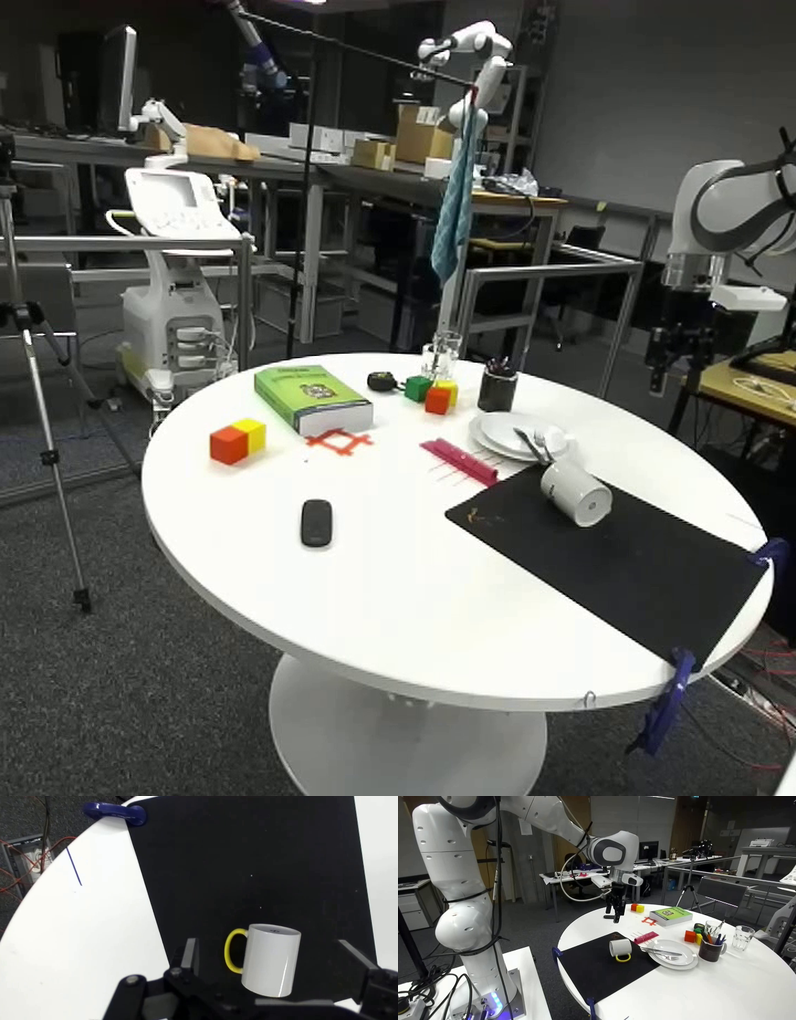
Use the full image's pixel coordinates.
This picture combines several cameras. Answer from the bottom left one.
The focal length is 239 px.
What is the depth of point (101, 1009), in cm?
43.6
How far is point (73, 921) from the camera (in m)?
0.407
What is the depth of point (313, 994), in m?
0.445
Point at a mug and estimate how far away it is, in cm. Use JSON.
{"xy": [270, 960], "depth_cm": 34.9}
